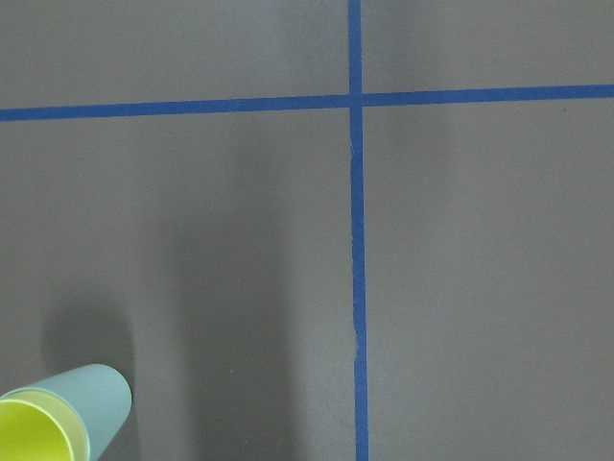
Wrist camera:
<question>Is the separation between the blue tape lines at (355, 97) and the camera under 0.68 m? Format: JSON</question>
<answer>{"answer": true}</answer>
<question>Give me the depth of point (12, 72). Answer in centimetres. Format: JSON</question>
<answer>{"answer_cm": 36.7}</answer>
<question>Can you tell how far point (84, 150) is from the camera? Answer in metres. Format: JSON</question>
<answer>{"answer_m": 0.365}</answer>
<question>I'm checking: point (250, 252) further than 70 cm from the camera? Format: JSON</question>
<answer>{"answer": false}</answer>
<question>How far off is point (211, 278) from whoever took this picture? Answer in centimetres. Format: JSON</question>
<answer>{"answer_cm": 36.1}</answer>
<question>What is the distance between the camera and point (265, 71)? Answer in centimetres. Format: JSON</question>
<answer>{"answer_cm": 35.5}</answer>
